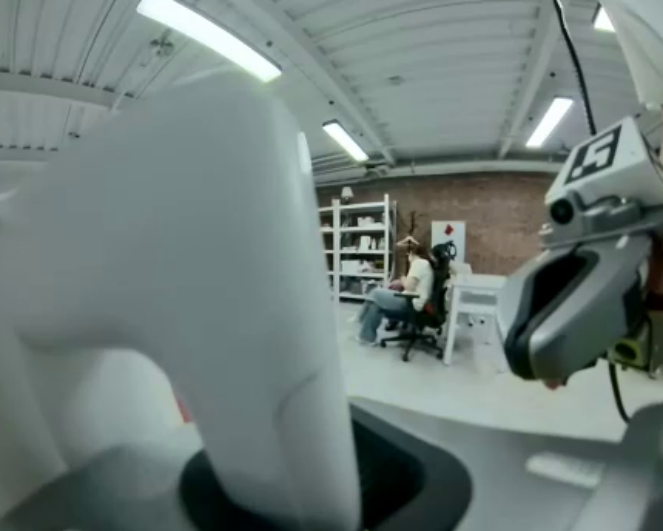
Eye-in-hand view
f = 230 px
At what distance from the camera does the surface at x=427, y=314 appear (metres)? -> 2.14
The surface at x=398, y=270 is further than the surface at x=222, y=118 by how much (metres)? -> 4.28
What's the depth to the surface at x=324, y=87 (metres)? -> 2.18
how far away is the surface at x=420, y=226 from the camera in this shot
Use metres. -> 4.23
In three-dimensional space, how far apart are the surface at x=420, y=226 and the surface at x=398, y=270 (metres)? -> 0.92
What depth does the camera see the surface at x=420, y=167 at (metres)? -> 3.91
